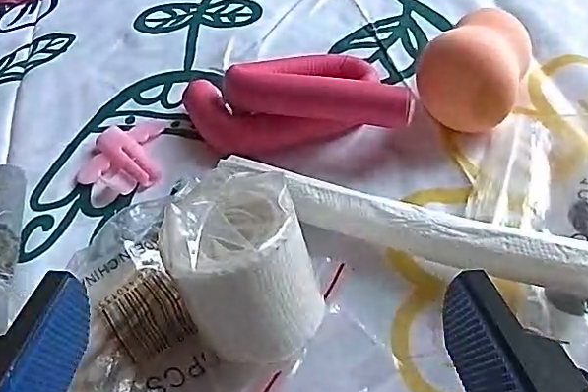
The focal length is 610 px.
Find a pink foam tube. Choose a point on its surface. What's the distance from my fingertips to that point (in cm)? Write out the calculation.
Where the fingertips would meet: at (275, 284), depth: about 12.9 cm
Pink foam tube: at (334, 88), depth: about 21.5 cm
Ahead = object depth - fingertip depth = 21.5 - 12.9 = 8.6 cm
Right of the fingertips: about 2.2 cm
Down from the fingertips: about -4.7 cm
Total distance = sqrt(ahead^2 + right^2 + down^2) = sqrt(8.6^2 + 2.2^2 + (-4.7)^2) = 10.0 cm
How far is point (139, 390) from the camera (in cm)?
16.1
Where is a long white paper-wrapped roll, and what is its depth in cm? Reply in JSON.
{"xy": [569, 266], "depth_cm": 15.1}
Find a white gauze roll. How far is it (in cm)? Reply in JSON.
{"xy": [235, 257], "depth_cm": 14.2}
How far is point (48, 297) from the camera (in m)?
0.105
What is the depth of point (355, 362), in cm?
16.3
